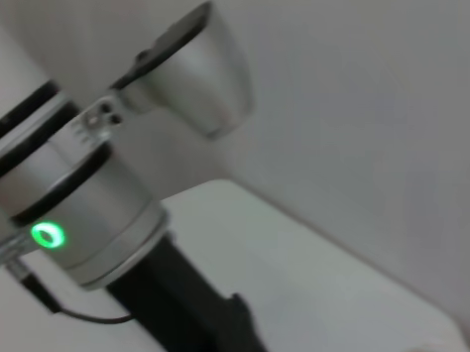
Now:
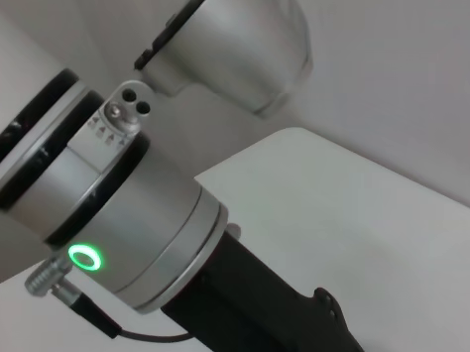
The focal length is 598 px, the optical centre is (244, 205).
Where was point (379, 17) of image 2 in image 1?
[308, 94]
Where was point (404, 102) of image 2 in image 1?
[322, 168]
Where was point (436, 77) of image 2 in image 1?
[350, 151]
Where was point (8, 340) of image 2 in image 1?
out of view
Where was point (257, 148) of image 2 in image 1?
[188, 193]
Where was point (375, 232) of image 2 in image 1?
[287, 279]
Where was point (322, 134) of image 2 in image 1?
[249, 187]
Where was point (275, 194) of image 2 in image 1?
[201, 237]
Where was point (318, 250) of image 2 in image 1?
[236, 290]
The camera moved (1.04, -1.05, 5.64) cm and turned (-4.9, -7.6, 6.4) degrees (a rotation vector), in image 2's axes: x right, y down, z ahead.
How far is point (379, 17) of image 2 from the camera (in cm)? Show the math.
Match in image 1: (308, 94)
Lens distortion: small
With the camera's turn undone = (308, 94) rotated by (4.9, 7.6, -6.4) degrees = (376, 26)
Disparity in y = 26 - 17 = 9 px, too small to triangulate
Estimated depth ≈ 49.4 cm
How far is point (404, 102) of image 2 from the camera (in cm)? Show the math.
Match in image 1: (322, 168)
Lens distortion: small
With the camera's turn undone = (322, 168) rotated by (4.9, 7.6, -6.4) degrees = (398, 101)
Disparity in x = 398 - 404 = -6 px, too small to triangulate
Estimated depth ≈ 52.8 cm
